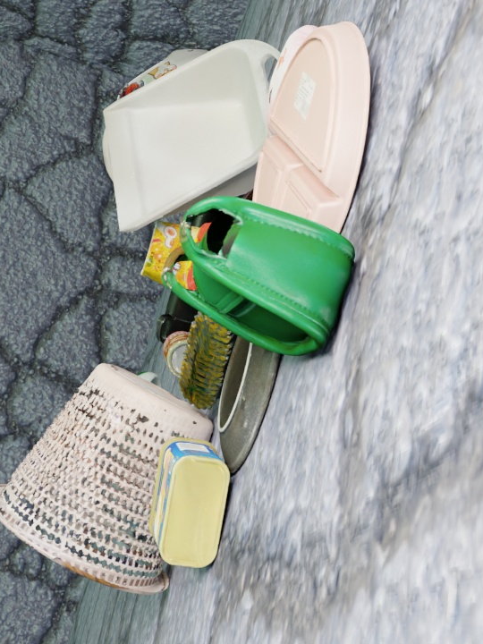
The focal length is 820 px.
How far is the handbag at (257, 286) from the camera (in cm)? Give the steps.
Edge pixels: (178, 238), (342, 301)
Real size parallel to the image plane ≈ 11.9 cm
Apparent size = √((342 - 178)² + (301 - 238)²) = 176 px
Distance from the camera = focal length · real size / apparent size = 820 · 11.9 / 176 = 55.4 cm
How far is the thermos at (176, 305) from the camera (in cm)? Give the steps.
Edge pixels: (216, 217), (159, 341)
Real size parallel to the image plane ≈ 22.4 cm
Apparent size = √((216 - 159)² + (341 - 217)²) = 136 px
Distance from the camera = focal length · real size / apparent size = 820 · 22.4 / 136 = 135.1 cm
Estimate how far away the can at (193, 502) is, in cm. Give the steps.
Edge pixels: (198, 439), (178, 566)
Real size parallel to the image plane ≈ 11.6 cm
Apparent size = √((198 - 178)² + (566 - 439)²) = 129 px
Distance from the camera = focal length · real size / apparent size = 820 · 11.6 / 129 = 73.7 cm
